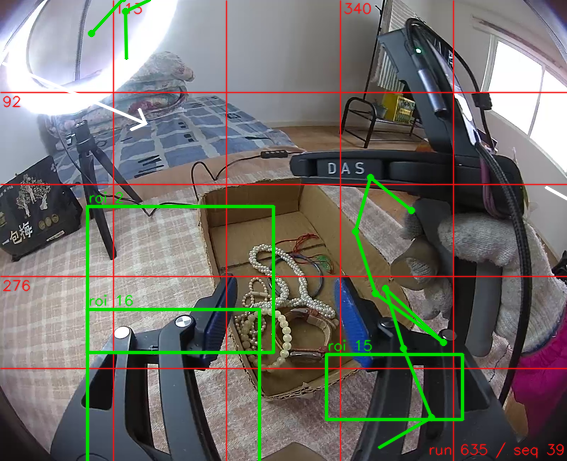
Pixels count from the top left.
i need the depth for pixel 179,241 290 millimeters
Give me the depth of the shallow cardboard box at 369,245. 244 millimeters
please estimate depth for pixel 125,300 205 millimeters
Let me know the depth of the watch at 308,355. 170 millimeters
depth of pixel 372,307 86 millimeters
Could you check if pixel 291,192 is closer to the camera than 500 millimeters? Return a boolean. true
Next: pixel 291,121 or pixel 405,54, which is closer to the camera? pixel 405,54
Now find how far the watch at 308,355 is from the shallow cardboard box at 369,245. 142 millimeters
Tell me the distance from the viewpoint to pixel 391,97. 1616 millimeters
